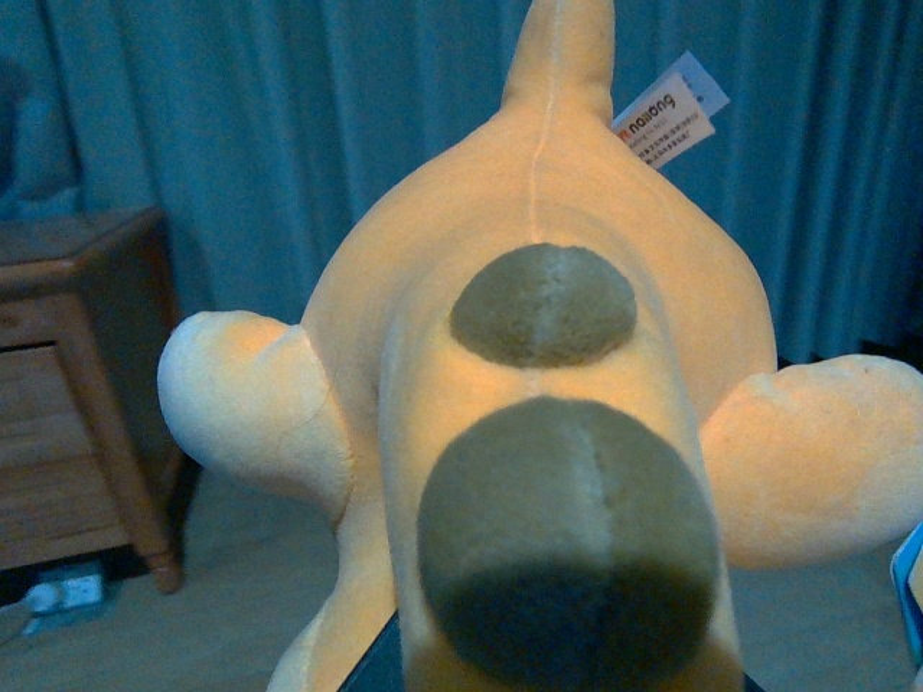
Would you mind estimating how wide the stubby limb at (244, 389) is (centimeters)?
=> around 3.7 cm
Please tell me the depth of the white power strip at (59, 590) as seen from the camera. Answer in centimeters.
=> around 82.1 cm
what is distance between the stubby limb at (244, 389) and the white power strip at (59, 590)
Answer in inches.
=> around 37.1 in
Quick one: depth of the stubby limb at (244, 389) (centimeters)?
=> around 12.3 cm
